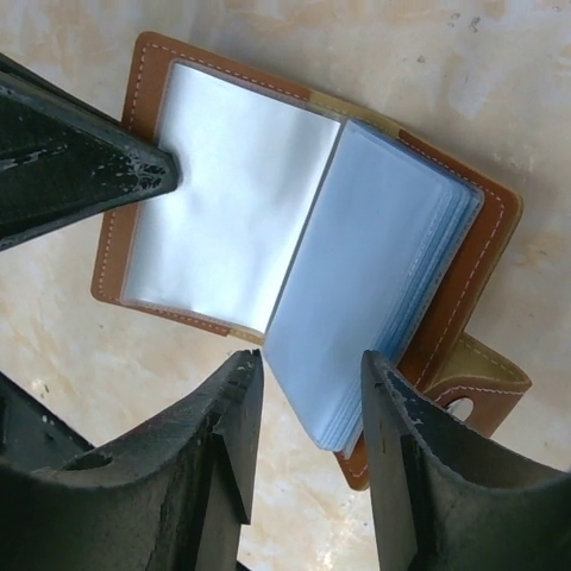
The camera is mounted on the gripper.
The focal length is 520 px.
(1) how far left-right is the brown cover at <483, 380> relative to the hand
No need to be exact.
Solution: 5cm right.
